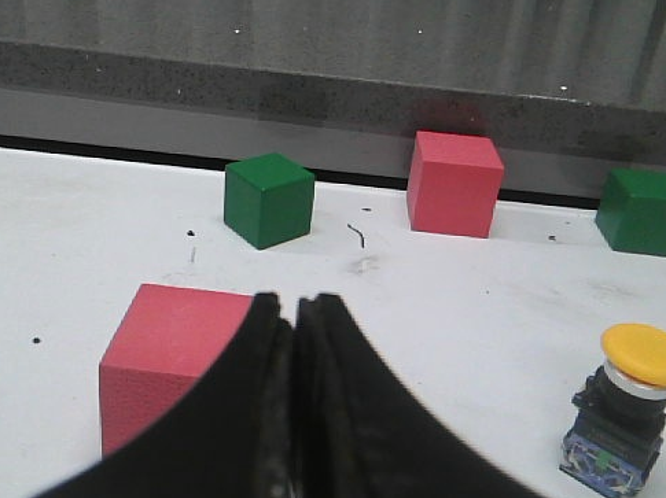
Operator: Depth of the pink cube seen at (168, 360) from the viewer (millimetres)? A rough figure will do. Answer in JSON.
Robot: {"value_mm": 282}
Operator: The surface at (195, 317) or the surface at (652, 158), which one's closer? Answer in JSON.
Robot: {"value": "surface at (195, 317)"}
Operator: The surface at (471, 284) — depth (millimetres)? A rough figure will do. Answer in JSON.
Robot: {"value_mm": 471}
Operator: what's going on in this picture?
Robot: dark gripper fingers reach over a white surface with a few red and green cubes and a small dark object with a yellow-orange top.
Operator: Less than 270 mm from the camera: is that where the surface at (113, 62) is? Answer in JSON.
Robot: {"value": false}
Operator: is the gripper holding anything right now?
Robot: doesn't look like it
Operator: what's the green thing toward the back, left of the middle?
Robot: a cube-shaped block
